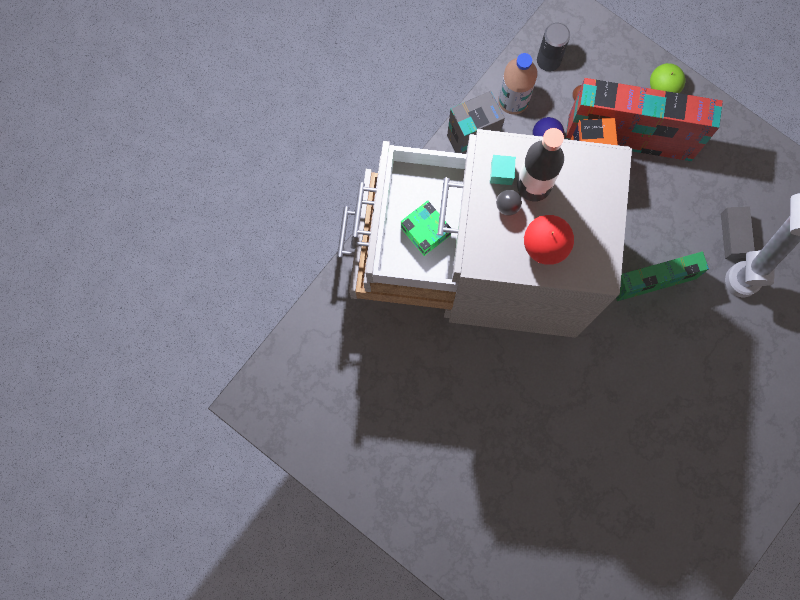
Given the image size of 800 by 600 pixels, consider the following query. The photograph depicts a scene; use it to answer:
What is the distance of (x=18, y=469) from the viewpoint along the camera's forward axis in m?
3.059

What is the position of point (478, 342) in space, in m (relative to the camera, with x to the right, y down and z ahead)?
(0.161, 0.087, 2.209)

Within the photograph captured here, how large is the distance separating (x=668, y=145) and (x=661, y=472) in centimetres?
66.8

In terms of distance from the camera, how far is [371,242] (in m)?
1.899

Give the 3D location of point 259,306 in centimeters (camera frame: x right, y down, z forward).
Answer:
(-41.2, 1.9, 315.2)

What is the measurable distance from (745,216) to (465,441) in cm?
73.9

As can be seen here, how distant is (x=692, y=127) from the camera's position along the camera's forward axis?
2.108 m

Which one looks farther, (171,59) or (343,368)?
(171,59)

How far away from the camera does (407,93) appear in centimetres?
328.2

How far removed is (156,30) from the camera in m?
3.322

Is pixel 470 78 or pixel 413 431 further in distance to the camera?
pixel 470 78

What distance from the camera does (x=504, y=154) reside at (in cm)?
183.4

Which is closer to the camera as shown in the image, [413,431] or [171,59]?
[413,431]

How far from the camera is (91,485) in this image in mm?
3051

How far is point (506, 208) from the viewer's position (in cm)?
177.8

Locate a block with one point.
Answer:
(502, 169)

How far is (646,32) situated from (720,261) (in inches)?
51.76

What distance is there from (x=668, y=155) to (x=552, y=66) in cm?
31.0
